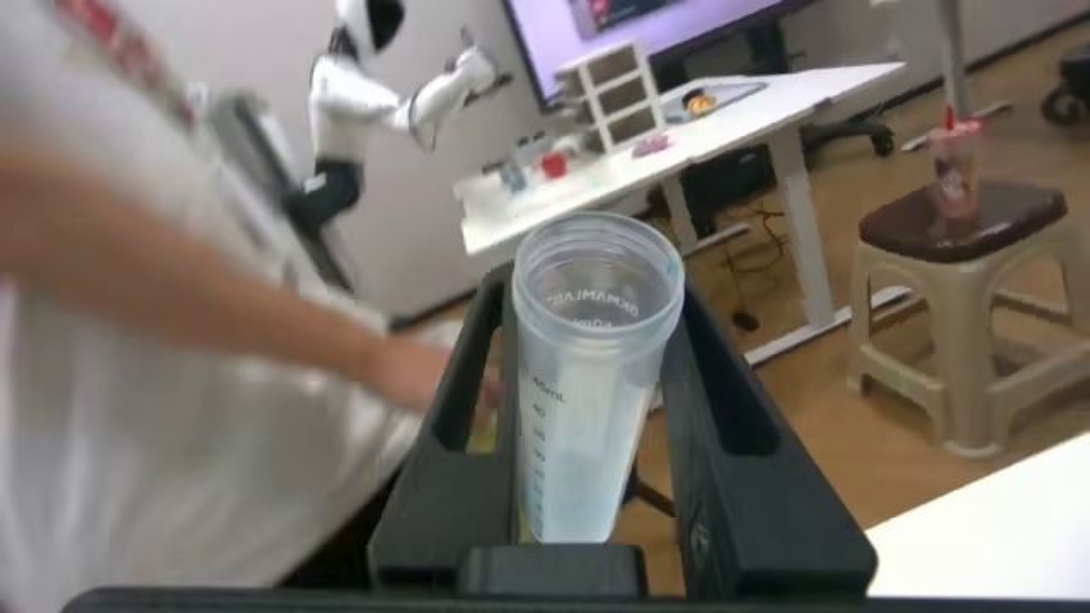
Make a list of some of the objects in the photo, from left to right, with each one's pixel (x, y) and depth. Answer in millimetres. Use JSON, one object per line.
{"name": "white humanoid robot", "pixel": [348, 104], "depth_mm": 1467}
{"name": "pink object", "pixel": [554, 166], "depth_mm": 1710}
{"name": "white drawer organizer", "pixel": [612, 91], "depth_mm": 1666}
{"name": "pink object", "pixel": [651, 145], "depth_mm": 1531}
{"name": "orange object", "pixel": [700, 104], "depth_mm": 1693}
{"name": "black office chair", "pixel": [814, 137], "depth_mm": 2854}
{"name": "pink object", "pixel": [956, 147], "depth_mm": 1026}
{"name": "beige plastic stool", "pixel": [971, 409], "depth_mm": 1098}

